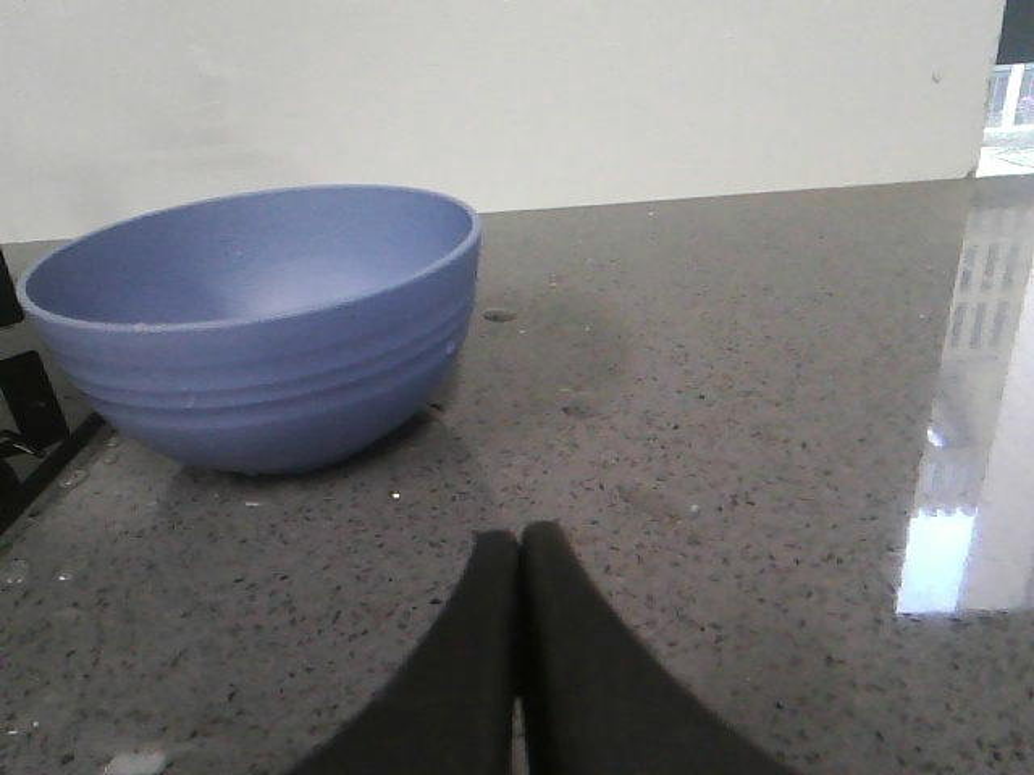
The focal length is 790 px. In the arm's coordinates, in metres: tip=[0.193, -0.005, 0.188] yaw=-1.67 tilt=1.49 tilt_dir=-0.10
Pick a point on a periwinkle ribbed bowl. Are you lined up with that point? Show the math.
Periwinkle ribbed bowl: pixel (260, 323)
Where the gripper would land if lowered straight down: below the picture
Error right in the picture: about -0.066 m
Error up in the picture: about 0.099 m
Picture right, in the arm's axes = (cos(yaw), sin(yaw)) = (cos(-1.67), sin(-1.67)) = (-0.099, -0.995)
Picture up, in the arm's axes = (-sin(yaw), cos(yaw)) = (0.995, -0.099)
Move = error right * picture right + error up * picture up = -0.066 * (-0.099, -0.995) + 0.099 * (0.995, -0.099) = (0.105, 0.056) m
Goal = tip + move = (0.193, -0.005) + (0.105, 0.056) = (0.298, 0.051) m
Length of the move = sqrt(0.105^2 + 0.056^2) = 0.119 m
Lined up (within 0.02 m)? 0.119 >= 0.02, so no
